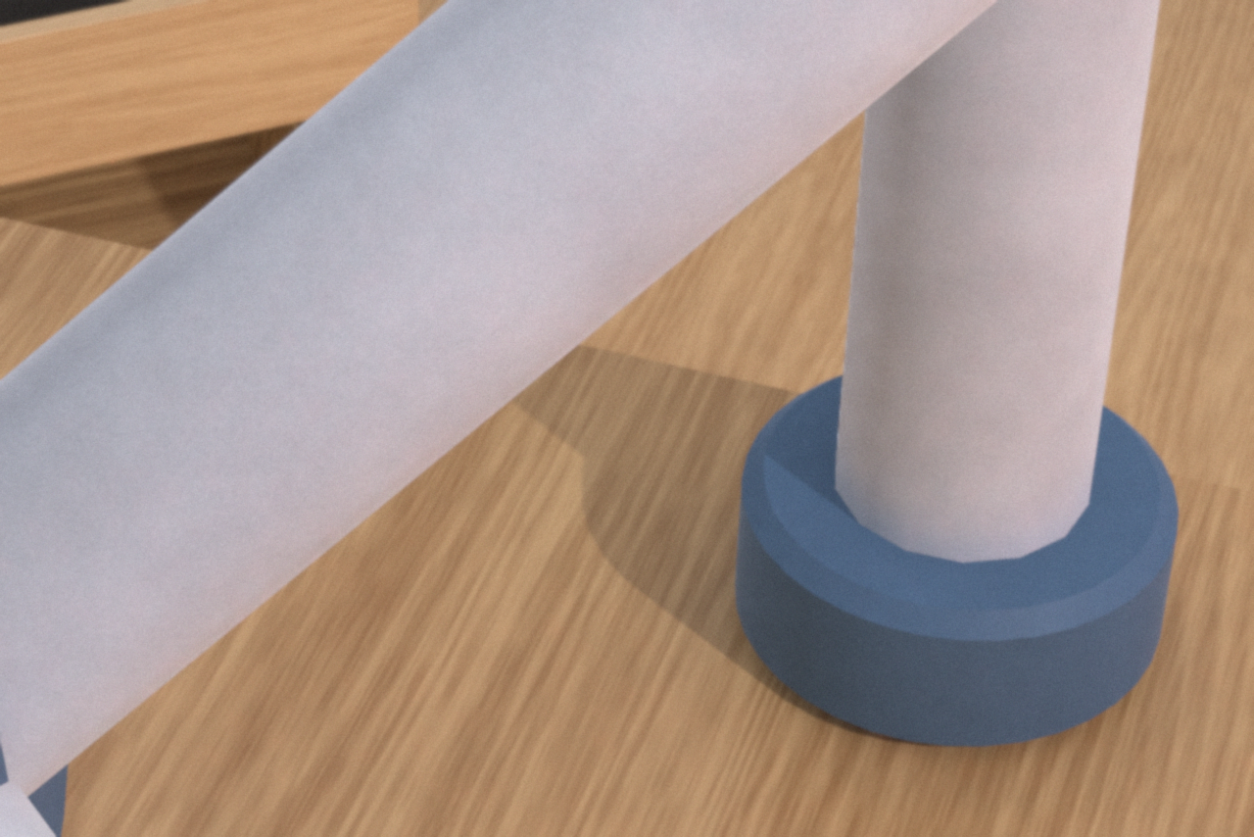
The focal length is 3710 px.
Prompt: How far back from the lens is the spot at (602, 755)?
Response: ~27.8 inches

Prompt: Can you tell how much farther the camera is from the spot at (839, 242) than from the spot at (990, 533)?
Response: ~60.7 inches

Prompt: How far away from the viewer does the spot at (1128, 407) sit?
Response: ~83.5 inches

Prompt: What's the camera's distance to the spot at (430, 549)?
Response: ~29.6 inches

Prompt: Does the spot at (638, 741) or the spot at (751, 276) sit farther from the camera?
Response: the spot at (751, 276)

